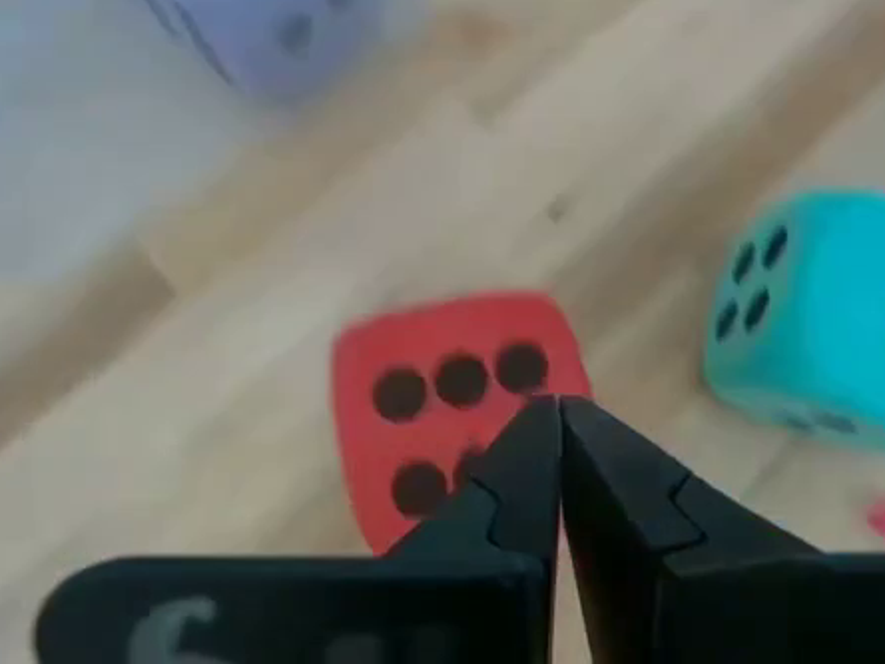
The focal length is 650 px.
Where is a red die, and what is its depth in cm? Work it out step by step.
Position in the image: (441, 415)
Opposite edges: (341, 459), (550, 299)
Size in pixels = √((550 − 341)² + (459 − 299)²) = 263 px
True size ≈ 8.1 cm
Distance from the camera = focal length × true size / size in pixels = 650 × 8.1 / 263 = 20.0 cm
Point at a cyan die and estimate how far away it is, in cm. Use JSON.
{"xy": [860, 316], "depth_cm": 21.3}
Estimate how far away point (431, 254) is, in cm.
28.1
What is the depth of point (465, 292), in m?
0.280
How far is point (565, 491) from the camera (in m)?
0.090
